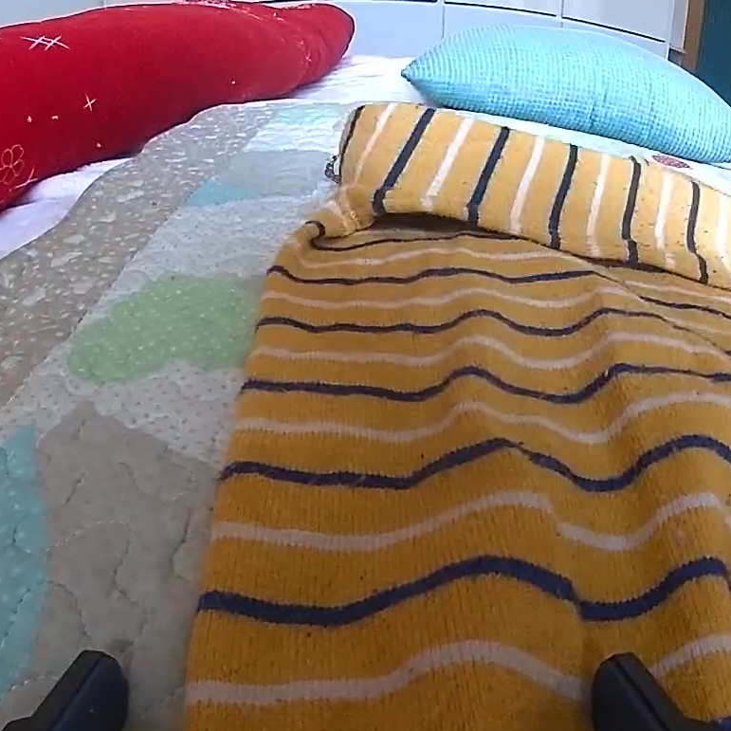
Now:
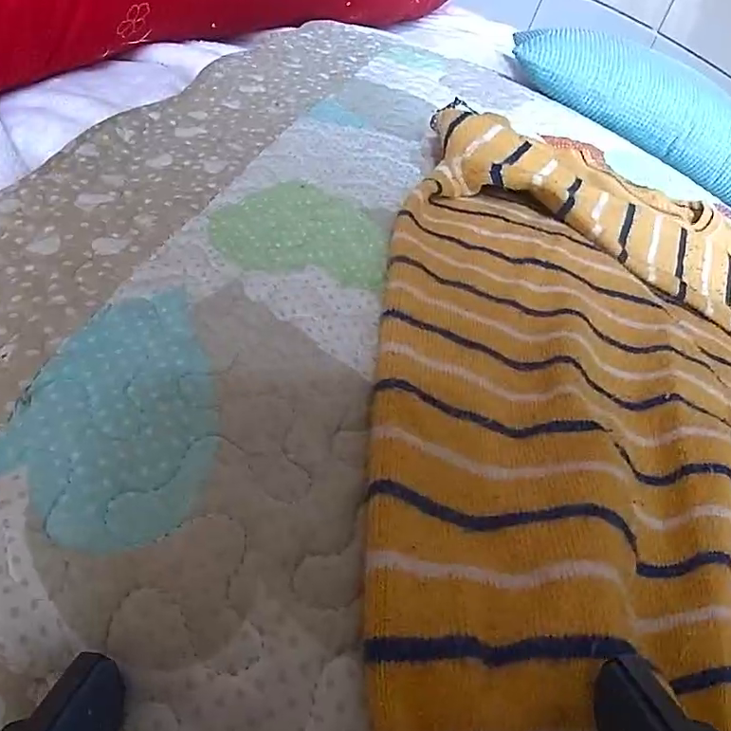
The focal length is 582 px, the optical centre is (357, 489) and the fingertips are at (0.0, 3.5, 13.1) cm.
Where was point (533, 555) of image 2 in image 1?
[404, 644]
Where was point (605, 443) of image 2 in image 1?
[514, 463]
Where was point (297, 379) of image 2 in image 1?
[137, 493]
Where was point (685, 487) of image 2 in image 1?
[646, 484]
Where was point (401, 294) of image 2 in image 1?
[261, 360]
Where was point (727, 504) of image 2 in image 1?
[705, 487]
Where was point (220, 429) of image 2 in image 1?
[50, 573]
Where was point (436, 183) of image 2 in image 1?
[317, 225]
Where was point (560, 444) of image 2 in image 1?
[456, 481]
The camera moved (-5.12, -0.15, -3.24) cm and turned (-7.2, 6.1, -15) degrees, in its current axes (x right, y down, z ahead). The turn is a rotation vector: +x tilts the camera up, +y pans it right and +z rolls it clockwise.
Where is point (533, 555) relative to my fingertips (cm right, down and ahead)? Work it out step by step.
Same point in image 1: (404, 644)
Lens distortion: small
With the camera's turn undone = (404, 644) rotated by (7.2, -6.1, 15) degrees = (311, 567)
Shift in x = 311 - 533 = -222 px
Pixels from centre = 311 - 357 = -46 px
Depth = (focal length × move right - pixels from centre × move ahead) / shift = (582 × (-5.12) - (-46) × (-3.24)) / (-222) = (-2979.84 - 149.04) / (-222) = -3128.88 / (-222) = 14.1 cm
Right of the camera = (x - centre x) × depth / focal length = (533 - 357) × 14.1 / 582 = 4.3 cm
Down from the camera = (y - centre y) × depth / focal length = (555 - 489) × 14.1 / 582 = 1.6 cm
Offset = (right, down, depth) - fingertips = (4.3, 1.6, 14.1) - (0.0, 3.5, 13.1) = (4.3, -1.9, 1.0) cm
Between the fingers? maybe
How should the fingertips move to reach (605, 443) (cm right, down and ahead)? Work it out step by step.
Same point in image 1: (514, 463)
Lens distortion: too large to triangulate
Depth by eye ≈ 16.5 cm
Right of the camera ≈ 7.5 cm
Down from the camera ≈ -1.4 cm
Offset = (right, down, depth) - fingertips = (7.5, -1.4, 16.5) - (0.0, 3.5, 13.1) = (7.5, -4.9, 3.4) cm
Between the fingers? no
